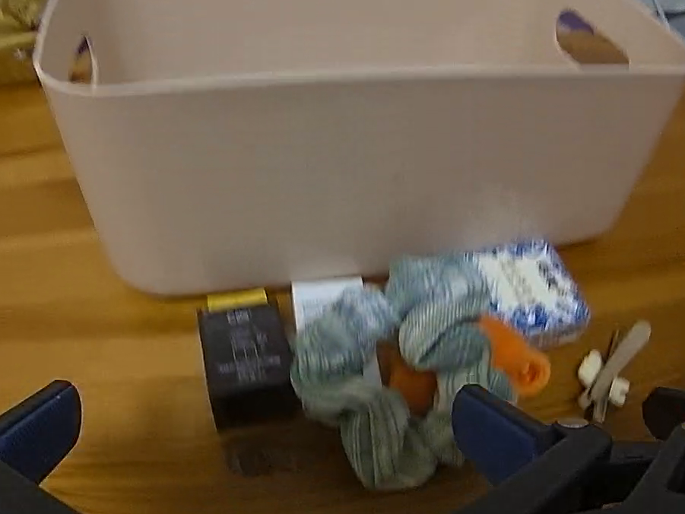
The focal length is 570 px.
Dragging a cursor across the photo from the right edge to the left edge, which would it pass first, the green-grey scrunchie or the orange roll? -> The orange roll.
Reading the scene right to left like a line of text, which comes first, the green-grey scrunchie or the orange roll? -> The orange roll.
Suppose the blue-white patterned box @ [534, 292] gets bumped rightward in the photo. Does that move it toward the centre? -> No.
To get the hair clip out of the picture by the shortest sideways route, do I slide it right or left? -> Right.
